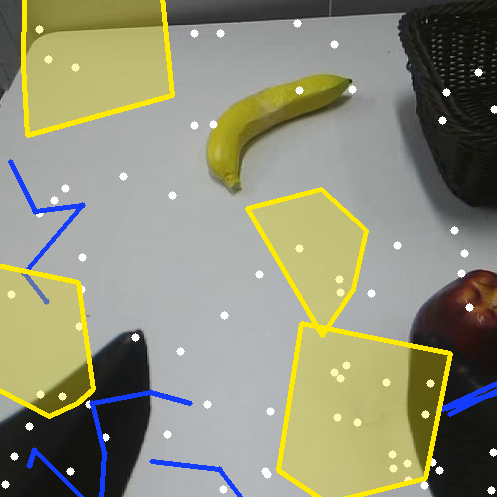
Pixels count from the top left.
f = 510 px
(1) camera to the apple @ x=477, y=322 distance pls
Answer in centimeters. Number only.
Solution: 29.8
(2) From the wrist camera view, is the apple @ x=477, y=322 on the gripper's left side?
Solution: Nope
